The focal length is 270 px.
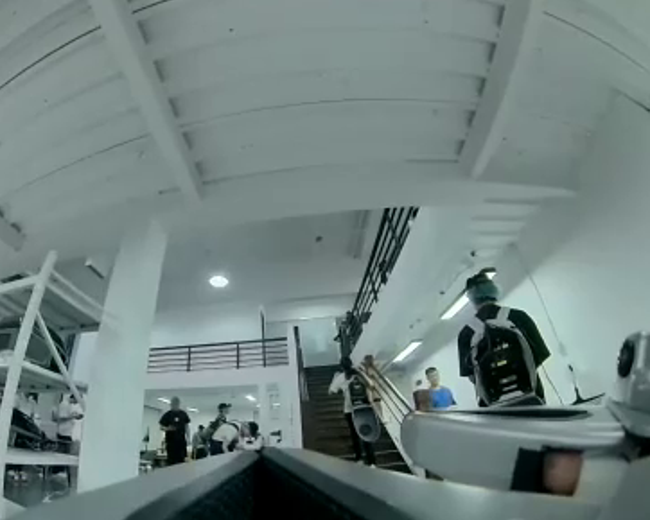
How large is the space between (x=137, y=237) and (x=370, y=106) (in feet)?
5.837

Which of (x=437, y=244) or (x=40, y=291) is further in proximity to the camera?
(x=437, y=244)

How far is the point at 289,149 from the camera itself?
188.1cm

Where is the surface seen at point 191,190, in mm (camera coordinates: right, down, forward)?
(-884, -510, 1724)

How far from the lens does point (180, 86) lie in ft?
4.435

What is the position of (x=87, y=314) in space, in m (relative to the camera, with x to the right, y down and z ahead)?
(-1.388, 0.270, 1.179)

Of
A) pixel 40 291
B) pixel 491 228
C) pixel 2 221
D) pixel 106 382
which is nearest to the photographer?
pixel 40 291

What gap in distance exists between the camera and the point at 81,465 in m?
0.699

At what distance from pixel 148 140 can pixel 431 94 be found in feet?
6.088

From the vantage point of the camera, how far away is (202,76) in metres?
1.349

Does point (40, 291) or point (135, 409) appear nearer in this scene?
point (40, 291)

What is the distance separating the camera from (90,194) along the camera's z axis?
65.44 inches

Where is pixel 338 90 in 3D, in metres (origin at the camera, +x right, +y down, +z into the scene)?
(0.122, -1.032, 1.625)

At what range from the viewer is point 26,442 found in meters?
0.667

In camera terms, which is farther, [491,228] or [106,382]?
[491,228]

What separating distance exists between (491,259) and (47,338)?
4235 millimetres

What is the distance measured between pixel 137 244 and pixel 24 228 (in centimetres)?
150.2

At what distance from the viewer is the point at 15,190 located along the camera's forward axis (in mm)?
1320

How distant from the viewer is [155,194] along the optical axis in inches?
73.99

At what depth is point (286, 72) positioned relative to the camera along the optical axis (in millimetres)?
1475

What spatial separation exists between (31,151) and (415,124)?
2.686m

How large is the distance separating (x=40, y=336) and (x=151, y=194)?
1.377 meters

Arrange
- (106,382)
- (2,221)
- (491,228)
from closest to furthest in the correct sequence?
(106,382) → (2,221) → (491,228)
